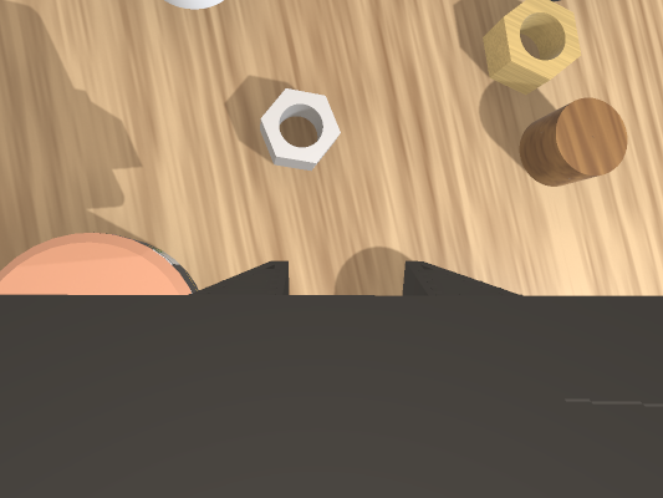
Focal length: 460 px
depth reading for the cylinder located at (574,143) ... 21.7 centimetres
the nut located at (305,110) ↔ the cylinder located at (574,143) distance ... 12.7 centimetres
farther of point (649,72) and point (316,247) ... point (649,72)
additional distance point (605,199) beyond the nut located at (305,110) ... 3.9 centimetres
